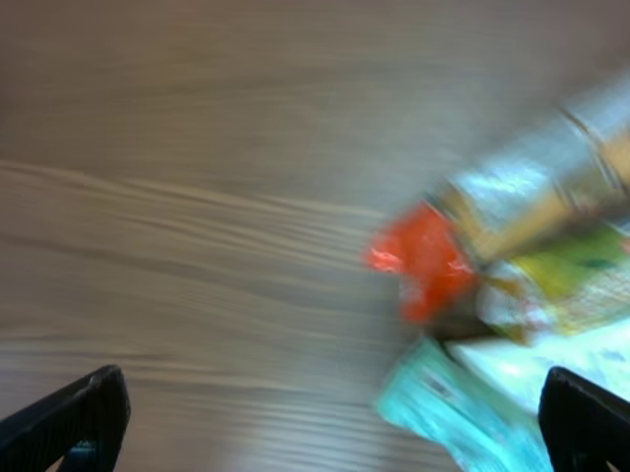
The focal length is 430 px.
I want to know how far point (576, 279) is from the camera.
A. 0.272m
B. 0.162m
A
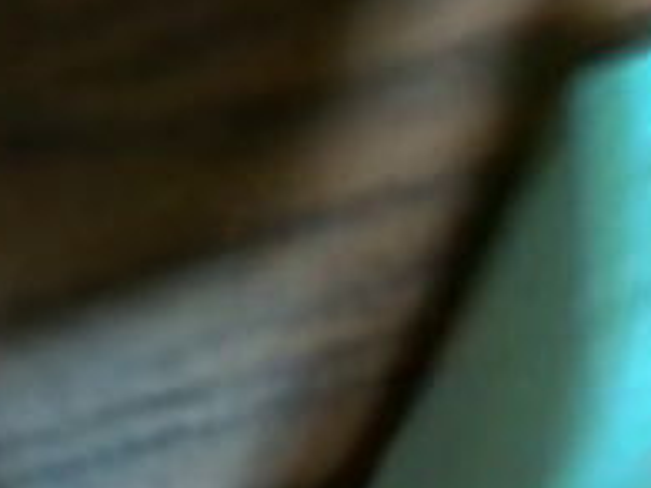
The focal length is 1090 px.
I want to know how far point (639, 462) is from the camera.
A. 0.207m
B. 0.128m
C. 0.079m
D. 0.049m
C
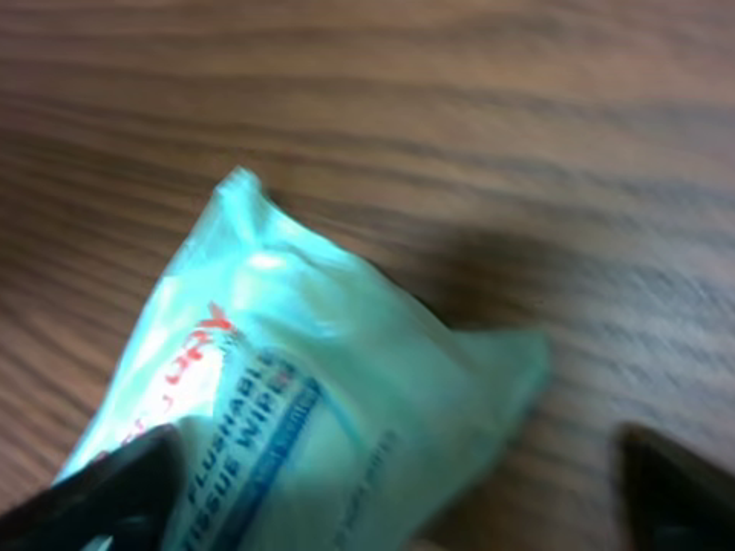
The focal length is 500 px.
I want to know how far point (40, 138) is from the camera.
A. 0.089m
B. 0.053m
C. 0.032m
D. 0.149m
D
